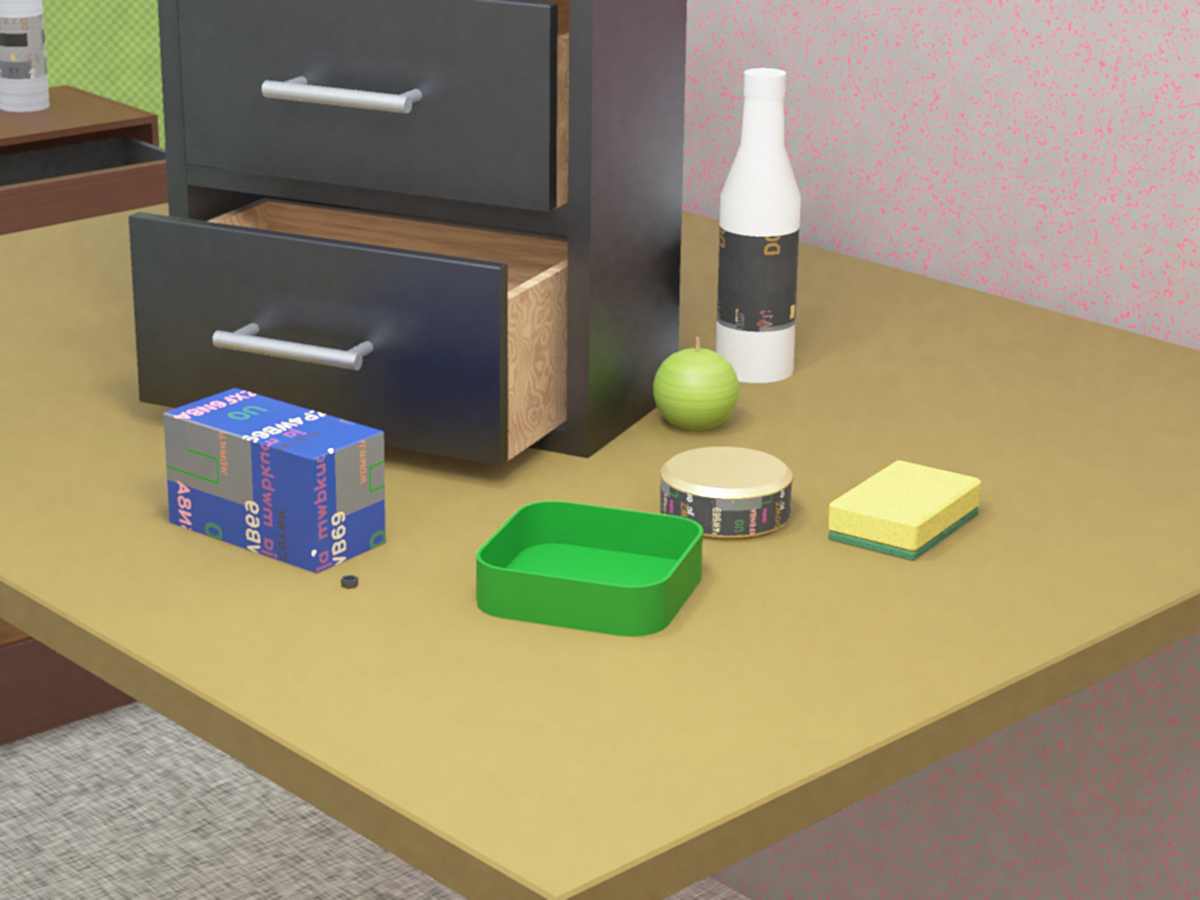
Prompt: What's the actual width across the box at pixel [276, 479]?
Response: 0.10m.

Prompt: What's the overall length of the bottle?
Response: 0.24m.

Prompt: Planning a pinch grasp: is the bottle narrower than the 0.08m finger gap?
Response: Yes.

Prompt: gripper aperture needed for the can?
Response: 0.08m.

Prompt: Please, the length of the box at pixel [276, 479]?
Response: 0.15m.

Prompt: Which sits further from the lens, the can or the bottle?
Response: The bottle.

